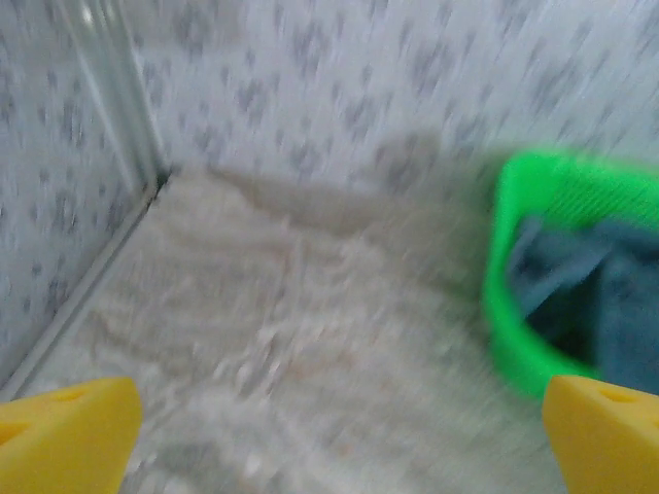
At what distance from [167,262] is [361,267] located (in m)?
0.196

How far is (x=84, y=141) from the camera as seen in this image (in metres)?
0.409

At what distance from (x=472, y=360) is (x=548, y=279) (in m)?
0.120

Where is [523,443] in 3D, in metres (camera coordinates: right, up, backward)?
(0.149, -0.154, -0.315)

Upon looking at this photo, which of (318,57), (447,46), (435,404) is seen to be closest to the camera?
(435,404)

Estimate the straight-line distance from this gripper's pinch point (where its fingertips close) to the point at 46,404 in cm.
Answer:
5.9

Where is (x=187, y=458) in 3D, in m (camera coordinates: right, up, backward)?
(-0.106, -0.152, -0.288)

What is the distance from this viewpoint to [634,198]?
40.9 centimetres

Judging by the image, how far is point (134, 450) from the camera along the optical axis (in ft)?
0.944

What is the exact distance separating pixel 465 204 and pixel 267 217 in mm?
238

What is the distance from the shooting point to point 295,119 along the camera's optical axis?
44.0cm

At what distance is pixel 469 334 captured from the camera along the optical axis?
1.232ft

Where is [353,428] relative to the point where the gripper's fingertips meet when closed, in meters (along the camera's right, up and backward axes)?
(0.014, -0.106, -0.220)

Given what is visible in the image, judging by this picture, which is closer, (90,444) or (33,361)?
(90,444)

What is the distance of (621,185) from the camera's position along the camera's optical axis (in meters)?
0.406

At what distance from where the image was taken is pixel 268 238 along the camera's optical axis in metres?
0.432

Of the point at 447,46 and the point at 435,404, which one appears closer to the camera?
the point at 435,404

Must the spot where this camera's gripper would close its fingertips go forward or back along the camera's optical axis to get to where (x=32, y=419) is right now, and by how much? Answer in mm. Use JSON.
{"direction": "back", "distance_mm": 22}

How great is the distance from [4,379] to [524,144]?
0.536 metres

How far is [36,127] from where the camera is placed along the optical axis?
347 millimetres

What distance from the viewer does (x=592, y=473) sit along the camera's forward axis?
0.077 m

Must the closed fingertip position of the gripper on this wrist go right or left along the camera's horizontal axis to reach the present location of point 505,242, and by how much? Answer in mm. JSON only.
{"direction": "right", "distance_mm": 135}

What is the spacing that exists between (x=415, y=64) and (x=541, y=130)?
0.477ft

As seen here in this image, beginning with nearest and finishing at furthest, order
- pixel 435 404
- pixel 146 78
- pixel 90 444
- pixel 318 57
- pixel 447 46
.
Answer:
pixel 90 444 → pixel 435 404 → pixel 447 46 → pixel 318 57 → pixel 146 78

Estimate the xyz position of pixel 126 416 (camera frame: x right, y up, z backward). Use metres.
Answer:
(-0.047, -0.038, -0.089)

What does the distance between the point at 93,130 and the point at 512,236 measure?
1.397ft

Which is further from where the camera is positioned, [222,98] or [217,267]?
[222,98]
